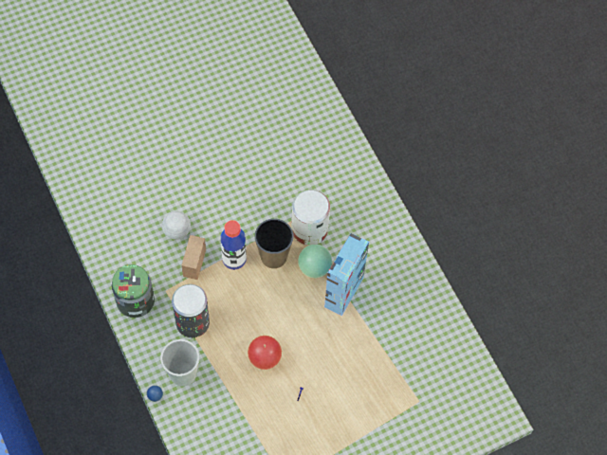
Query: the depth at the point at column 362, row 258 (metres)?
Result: 2.48
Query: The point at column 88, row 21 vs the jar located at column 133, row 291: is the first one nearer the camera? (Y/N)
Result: N
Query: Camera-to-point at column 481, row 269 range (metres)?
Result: 3.50
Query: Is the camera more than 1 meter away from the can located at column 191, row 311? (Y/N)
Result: Y
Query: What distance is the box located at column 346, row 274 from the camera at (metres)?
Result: 2.43
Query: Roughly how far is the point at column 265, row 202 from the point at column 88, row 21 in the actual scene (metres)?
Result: 0.59
